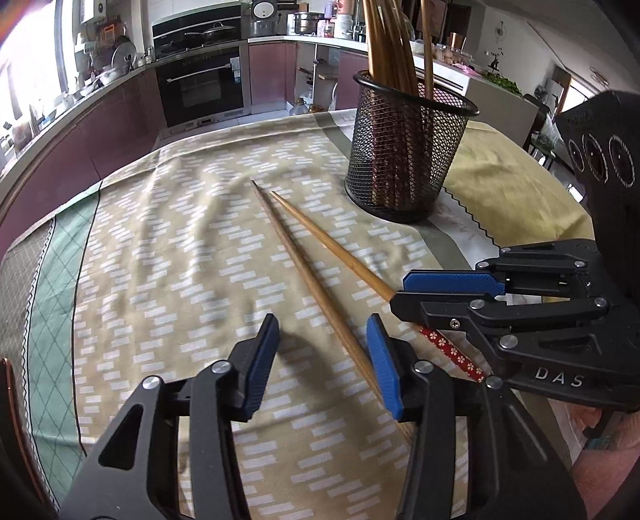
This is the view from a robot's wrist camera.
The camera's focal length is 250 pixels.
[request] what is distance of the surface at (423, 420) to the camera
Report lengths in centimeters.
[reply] 5.0 centimeters
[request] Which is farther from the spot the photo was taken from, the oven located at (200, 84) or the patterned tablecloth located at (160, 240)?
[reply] The oven
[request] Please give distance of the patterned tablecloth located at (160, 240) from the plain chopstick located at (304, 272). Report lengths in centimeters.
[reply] 11.3 centimeters
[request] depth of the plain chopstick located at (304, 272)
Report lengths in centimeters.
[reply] 14.6 centimeters
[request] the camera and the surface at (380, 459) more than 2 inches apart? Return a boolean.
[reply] True
